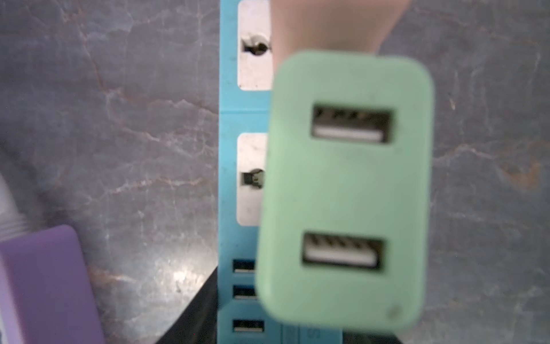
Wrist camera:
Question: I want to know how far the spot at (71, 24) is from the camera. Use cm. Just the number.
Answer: 11.8

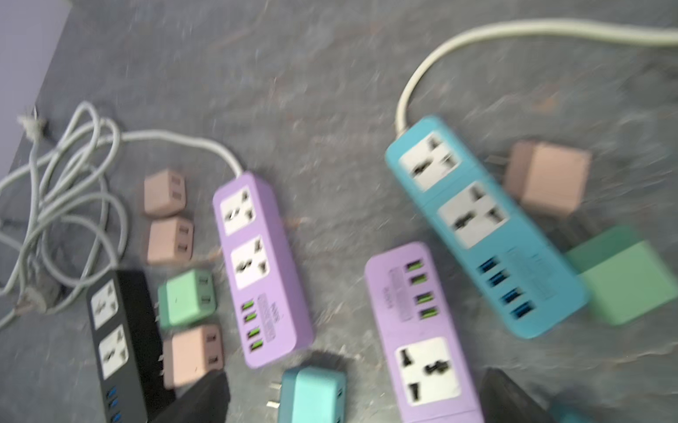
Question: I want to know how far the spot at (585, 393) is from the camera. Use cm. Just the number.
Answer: 17.7

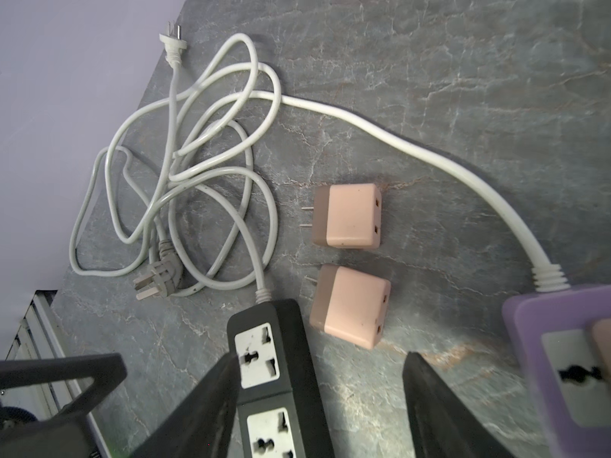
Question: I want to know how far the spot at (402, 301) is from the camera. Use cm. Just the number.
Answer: 17.2

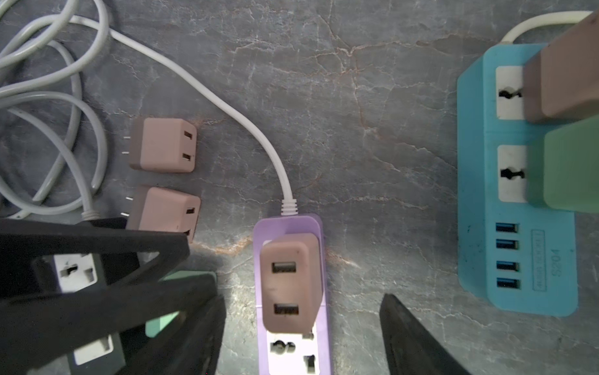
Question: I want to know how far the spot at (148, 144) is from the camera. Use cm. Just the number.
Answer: 18.0

